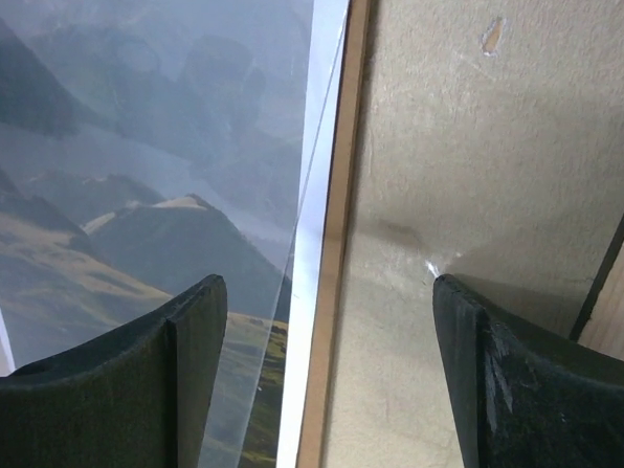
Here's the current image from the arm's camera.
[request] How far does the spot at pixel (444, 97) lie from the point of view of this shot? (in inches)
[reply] 5.0 inches
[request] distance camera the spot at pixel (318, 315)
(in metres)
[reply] 0.182 metres
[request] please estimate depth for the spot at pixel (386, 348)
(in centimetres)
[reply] 17.0 centimetres
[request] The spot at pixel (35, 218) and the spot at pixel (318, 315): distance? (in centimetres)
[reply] 21.1 centimetres
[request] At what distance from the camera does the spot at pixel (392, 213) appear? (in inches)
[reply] 5.9 inches
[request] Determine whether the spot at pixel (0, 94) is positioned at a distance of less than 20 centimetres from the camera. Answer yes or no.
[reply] no
